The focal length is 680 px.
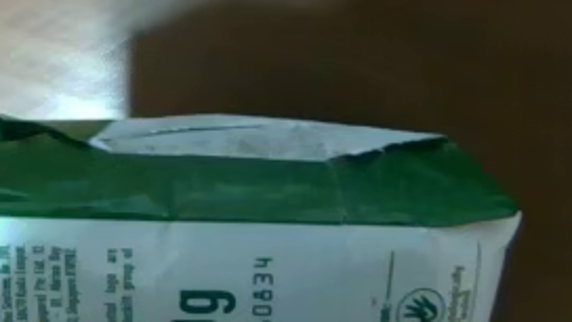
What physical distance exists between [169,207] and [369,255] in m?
0.018

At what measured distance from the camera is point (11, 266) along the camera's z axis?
0.059m

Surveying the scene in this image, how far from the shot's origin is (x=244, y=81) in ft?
0.303

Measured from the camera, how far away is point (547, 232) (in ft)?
0.303

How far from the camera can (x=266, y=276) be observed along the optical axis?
2.45 inches

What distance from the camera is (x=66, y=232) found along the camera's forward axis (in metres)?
0.058

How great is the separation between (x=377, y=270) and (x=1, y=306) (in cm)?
3.4

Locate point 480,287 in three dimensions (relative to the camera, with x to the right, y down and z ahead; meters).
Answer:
(0.017, 0.011, 0.065)

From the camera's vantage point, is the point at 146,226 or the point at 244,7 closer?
the point at 146,226

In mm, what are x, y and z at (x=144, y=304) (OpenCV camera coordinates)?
(-13, 13, 62)

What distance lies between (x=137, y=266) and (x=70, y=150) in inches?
0.63

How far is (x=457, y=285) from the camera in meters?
0.064

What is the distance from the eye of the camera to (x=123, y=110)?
96 mm

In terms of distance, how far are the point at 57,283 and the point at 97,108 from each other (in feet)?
0.137

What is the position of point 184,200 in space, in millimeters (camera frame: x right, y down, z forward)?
(-9, 4, 62)

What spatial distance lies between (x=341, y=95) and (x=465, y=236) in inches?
1.29

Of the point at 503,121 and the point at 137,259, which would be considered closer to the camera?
the point at 137,259

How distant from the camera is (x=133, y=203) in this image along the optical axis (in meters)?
0.061

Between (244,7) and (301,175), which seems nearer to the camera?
(301,175)

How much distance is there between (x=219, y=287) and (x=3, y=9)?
0.191 feet

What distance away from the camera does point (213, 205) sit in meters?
0.062
